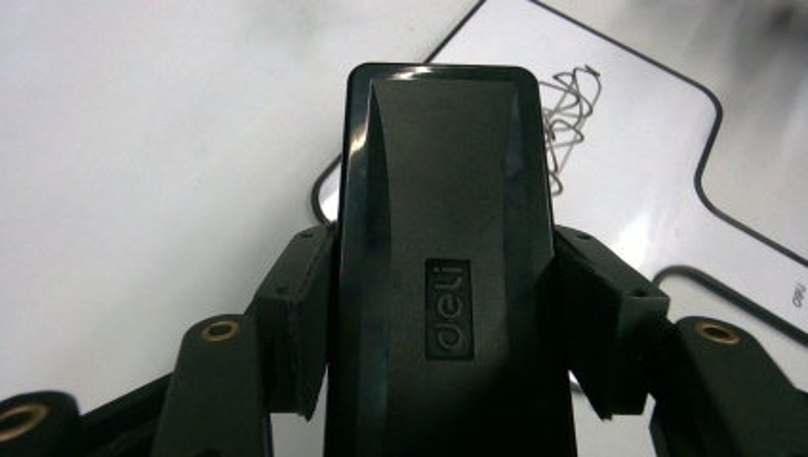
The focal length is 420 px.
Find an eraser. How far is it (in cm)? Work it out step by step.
Pixel: (443, 265)
Opposite edges: (338, 259), (553, 259)
Span in the image = 553 - 338 = 215 px
Physical span: about 4.2 cm
Depth = focal length * physical span / span in the image = 420 * 4.2 / 215 = 8.2 cm
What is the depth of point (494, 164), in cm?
8.7
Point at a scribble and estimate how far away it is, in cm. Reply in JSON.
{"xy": [561, 105], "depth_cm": 23.4}
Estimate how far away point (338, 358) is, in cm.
7.5
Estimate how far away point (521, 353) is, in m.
0.076
